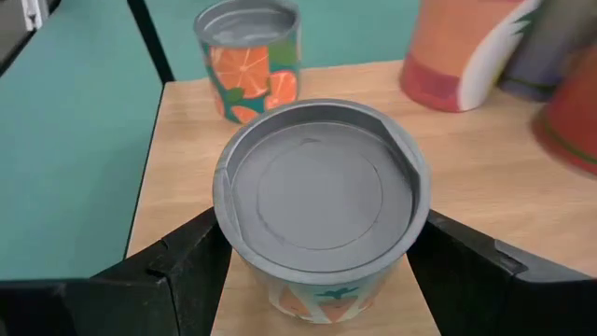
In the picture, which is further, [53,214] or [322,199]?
[53,214]

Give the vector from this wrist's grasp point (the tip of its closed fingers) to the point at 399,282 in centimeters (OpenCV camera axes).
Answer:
(3.8, 3.5, 3.2)

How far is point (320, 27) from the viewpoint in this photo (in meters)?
0.371

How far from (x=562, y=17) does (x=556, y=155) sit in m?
0.079

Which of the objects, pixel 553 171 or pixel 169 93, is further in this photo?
pixel 169 93

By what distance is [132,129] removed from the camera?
26.6 centimetres

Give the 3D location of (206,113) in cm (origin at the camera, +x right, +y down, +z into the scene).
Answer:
(-6.3, -3.8, 21.4)

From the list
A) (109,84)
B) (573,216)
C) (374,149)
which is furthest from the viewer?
(109,84)

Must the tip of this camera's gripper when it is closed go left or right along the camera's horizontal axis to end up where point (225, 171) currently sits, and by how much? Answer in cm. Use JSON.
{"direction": "left", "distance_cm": 3.2}

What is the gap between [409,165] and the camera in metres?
0.091

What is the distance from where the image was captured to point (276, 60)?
6.89 inches

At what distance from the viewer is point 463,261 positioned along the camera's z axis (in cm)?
7.4

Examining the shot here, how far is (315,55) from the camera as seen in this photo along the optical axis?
33.3cm

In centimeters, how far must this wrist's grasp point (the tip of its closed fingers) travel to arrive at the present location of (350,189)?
2.0

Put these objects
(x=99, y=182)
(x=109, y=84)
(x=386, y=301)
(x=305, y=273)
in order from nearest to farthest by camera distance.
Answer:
(x=305, y=273) < (x=386, y=301) < (x=99, y=182) < (x=109, y=84)

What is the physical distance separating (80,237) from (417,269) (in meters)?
0.212

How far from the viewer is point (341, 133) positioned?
10.6 centimetres

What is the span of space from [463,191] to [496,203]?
18 mm

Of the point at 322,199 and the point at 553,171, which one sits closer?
the point at 322,199

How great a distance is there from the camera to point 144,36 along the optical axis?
20.9cm

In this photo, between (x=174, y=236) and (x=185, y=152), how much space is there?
12.5 cm

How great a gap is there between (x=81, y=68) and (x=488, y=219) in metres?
0.394

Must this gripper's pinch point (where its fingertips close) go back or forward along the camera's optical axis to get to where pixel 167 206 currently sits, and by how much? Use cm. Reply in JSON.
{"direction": "forward", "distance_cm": 6.0}

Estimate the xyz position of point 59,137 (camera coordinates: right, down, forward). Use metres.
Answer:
(-0.204, -0.026, 0.261)

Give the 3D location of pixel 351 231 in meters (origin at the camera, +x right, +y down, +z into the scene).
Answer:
(0.015, 0.018, 0.086)

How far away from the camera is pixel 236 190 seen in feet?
0.317

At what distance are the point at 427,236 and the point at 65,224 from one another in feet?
0.761
